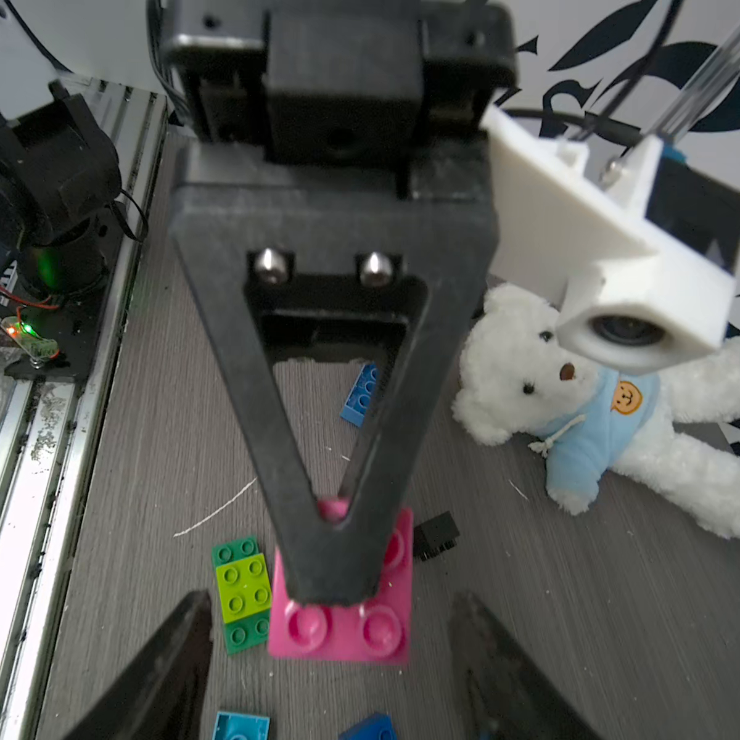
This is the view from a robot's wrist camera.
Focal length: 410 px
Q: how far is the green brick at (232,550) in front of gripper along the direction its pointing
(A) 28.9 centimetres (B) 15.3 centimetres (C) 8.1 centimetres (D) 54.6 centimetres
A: (B) 15.3 centimetres
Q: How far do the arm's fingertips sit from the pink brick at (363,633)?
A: 0.7 centimetres
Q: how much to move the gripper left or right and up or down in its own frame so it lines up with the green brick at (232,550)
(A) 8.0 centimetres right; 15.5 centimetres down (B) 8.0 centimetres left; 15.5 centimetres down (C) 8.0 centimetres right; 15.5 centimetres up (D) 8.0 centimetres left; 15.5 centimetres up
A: (B) 8.0 centimetres left; 15.5 centimetres down
